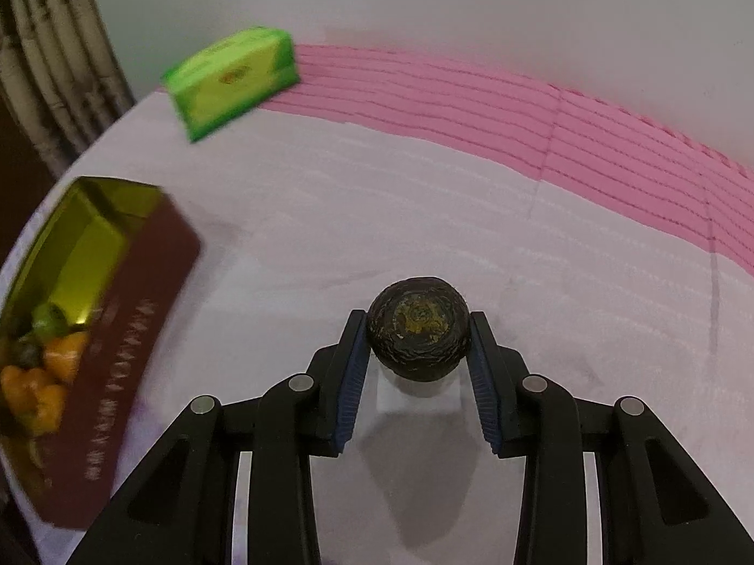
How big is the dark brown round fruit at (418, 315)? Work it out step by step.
Real size ≈ 3.7 cm
Endpoints: (418, 277), (418, 380)
Apparent size = 380 - 277 = 103 px
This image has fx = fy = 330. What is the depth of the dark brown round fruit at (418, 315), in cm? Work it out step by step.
Distance = focal length × real size / apparent size = 330 × 3.7 / 103 = 11.9 cm
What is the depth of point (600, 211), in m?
0.195
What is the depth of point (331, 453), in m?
0.062
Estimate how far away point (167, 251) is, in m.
0.155
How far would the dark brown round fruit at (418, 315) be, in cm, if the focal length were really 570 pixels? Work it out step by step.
Distance = focal length × real size / apparent size = 570 × 3.7 / 103 = 20.5 cm
